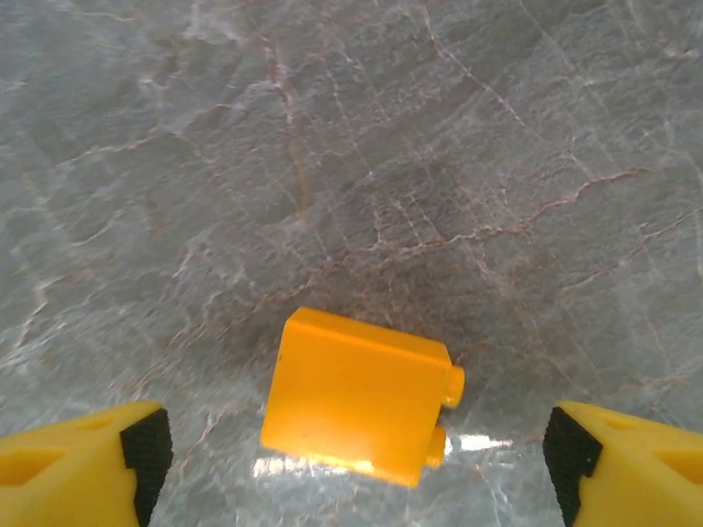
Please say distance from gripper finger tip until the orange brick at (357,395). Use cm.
0.6 cm
